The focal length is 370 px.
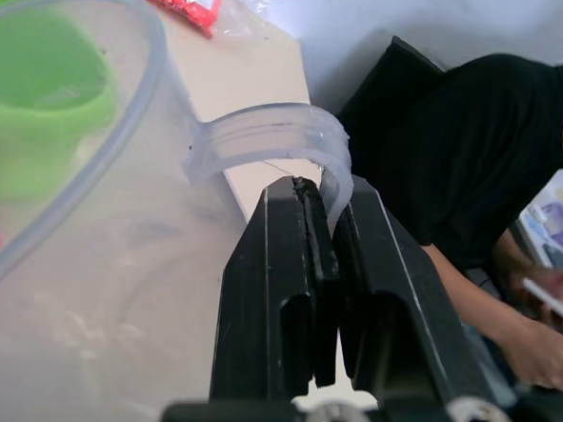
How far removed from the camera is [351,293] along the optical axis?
0.06m

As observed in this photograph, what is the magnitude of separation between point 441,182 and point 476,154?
0.263ft

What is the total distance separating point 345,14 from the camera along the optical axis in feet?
2.35

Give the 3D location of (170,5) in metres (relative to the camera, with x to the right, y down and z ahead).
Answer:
(-0.140, -0.261, 0.461)

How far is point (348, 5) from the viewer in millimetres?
705

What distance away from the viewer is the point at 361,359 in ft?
0.21

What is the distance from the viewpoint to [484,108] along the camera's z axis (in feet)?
2.24

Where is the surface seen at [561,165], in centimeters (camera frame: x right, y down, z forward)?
(54.9, -9.0, 72.5)

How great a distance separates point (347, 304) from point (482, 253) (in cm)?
88.2

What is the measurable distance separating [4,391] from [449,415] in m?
0.22

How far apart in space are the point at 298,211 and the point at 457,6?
87.0 centimetres

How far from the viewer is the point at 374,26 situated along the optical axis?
29.39 inches

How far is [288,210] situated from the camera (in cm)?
6.8

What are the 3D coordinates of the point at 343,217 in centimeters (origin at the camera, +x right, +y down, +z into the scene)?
(1.1, 0.1, 6.8)

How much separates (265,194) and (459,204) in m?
0.76

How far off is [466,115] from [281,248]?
0.74 meters

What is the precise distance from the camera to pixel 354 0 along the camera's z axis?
0.70 meters

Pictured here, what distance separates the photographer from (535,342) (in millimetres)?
638
